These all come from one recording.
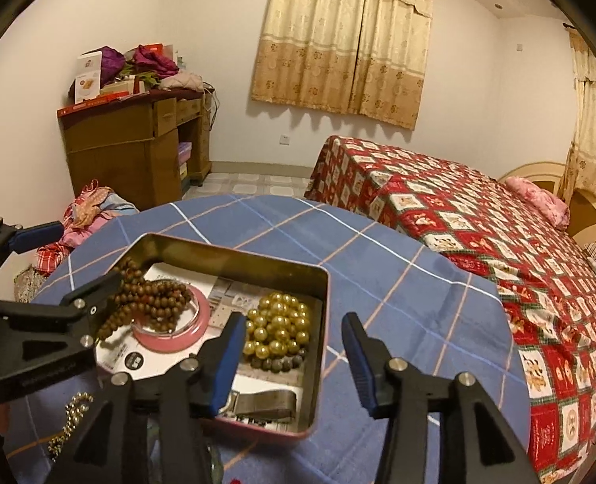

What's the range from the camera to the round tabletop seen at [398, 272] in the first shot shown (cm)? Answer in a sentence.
Judging by eye, the round tabletop seen at [398, 272] in the first shot shown is 29.8 cm from the camera.

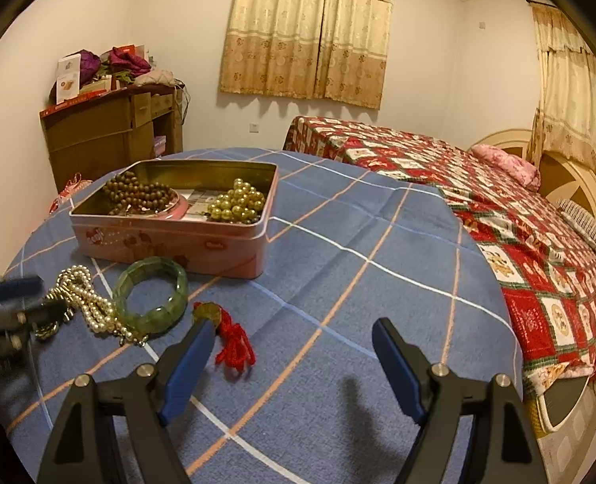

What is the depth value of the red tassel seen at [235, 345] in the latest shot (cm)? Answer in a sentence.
The red tassel seen at [235, 345] in the latest shot appears at a camera distance of 12.8 cm.

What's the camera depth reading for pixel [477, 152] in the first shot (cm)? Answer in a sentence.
The distance between the lens and pixel [477, 152] in the first shot is 211.0 cm.

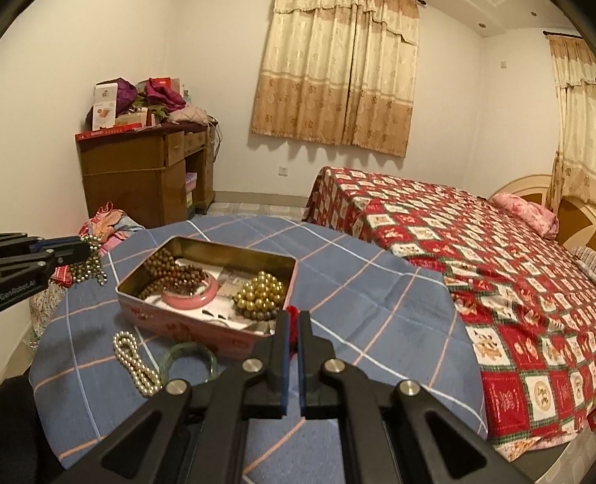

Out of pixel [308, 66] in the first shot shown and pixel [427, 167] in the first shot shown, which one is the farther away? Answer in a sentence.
Out of pixel [308, 66] in the first shot shown and pixel [427, 167] in the first shot shown, the one further from the camera is pixel [308, 66] in the first shot shown.

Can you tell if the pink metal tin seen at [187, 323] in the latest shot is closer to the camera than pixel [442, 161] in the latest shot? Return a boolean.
true

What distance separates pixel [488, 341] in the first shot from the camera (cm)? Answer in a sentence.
The distance between the lens and pixel [488, 341] in the first shot is 19.7 cm.

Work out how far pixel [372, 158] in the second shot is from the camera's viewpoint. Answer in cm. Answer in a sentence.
Relative to the camera, pixel [372, 158] in the second shot sits at a depth of 58.9 cm.

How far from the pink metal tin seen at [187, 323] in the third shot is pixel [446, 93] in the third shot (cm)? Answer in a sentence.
The real-world distance between pixel [446, 93] in the third shot and the pink metal tin seen at [187, 323] in the third shot is approximately 294.4 cm.

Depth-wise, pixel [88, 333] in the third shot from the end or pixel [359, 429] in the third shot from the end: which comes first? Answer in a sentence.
In the comparison between pixel [88, 333] in the third shot from the end and pixel [359, 429] in the third shot from the end, the closer to the camera is pixel [88, 333] in the third shot from the end.

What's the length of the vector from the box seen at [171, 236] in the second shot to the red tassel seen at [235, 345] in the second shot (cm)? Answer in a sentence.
distance from the box seen at [171, 236] in the second shot to the red tassel seen at [235, 345] in the second shot is roughly 9.4 cm

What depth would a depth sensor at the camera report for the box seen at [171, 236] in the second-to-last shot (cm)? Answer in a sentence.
In camera coordinates, the box seen at [171, 236] in the second-to-last shot has a depth of 16.4 cm.

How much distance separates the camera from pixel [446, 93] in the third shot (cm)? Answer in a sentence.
Judging by eye, pixel [446, 93] in the third shot is 189.0 cm from the camera.

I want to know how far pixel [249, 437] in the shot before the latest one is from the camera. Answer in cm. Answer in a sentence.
The scene depth at pixel [249, 437] in the shot before the latest one is 8.9 cm.

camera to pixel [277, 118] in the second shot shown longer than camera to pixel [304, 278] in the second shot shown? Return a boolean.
true

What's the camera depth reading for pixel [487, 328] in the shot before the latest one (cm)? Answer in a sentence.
The camera's distance to pixel [487, 328] in the shot before the latest one comes out to 15.0 cm.

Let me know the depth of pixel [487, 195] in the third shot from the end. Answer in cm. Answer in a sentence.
From the lens, pixel [487, 195] in the third shot from the end is about 88.1 cm away.

